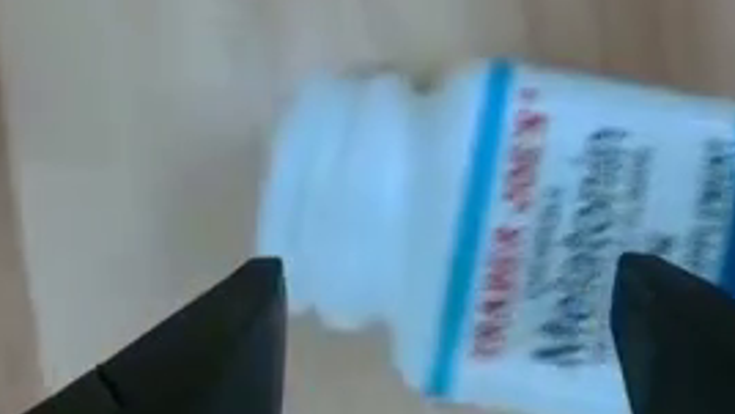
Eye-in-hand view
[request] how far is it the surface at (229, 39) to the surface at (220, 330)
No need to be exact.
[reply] roughly 9 cm
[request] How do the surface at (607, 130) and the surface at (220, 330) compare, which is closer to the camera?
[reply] the surface at (220, 330)
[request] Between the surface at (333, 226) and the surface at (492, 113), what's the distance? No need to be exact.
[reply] roughly 3 cm
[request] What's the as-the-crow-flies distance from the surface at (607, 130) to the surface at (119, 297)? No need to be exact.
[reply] roughly 10 cm
